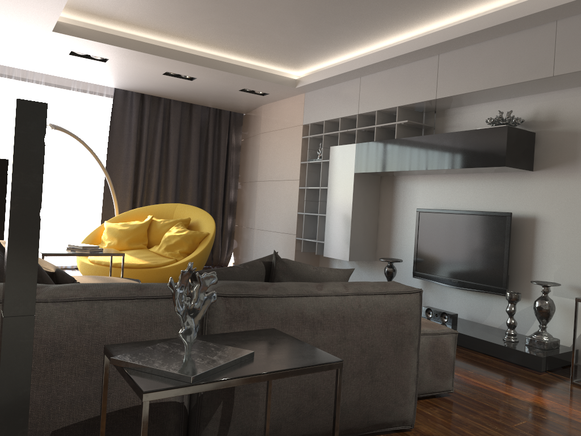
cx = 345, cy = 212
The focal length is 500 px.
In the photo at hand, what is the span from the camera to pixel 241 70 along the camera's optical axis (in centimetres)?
567

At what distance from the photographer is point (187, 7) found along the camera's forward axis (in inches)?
168

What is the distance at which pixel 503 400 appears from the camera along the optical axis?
2.87m

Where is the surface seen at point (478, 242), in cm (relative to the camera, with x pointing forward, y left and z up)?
(435, -116, -26)

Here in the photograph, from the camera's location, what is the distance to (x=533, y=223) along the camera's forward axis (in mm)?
4089

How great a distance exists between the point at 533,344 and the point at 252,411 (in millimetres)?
2484

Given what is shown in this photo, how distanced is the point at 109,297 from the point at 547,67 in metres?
3.26

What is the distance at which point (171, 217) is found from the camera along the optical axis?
6059 millimetres

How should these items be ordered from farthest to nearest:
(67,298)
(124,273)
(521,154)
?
1. (124,273)
2. (521,154)
3. (67,298)

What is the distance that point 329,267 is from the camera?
20.9ft

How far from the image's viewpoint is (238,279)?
2300 mm

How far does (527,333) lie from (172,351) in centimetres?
334

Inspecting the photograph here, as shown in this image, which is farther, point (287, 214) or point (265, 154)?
point (265, 154)

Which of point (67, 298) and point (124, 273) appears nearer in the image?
point (67, 298)

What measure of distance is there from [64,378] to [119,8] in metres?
3.75

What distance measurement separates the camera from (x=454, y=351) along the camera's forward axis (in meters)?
2.87

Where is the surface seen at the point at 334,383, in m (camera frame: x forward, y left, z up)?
(2.13, 0.05, -0.73)

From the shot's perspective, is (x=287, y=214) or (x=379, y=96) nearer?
(x=379, y=96)

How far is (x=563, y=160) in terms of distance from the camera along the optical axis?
391cm

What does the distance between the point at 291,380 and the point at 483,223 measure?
2.75m

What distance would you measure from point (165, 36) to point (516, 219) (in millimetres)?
3834

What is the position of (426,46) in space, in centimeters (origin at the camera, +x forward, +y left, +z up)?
(433, -71, 144)

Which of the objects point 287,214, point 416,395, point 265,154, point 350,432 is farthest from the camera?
point 265,154
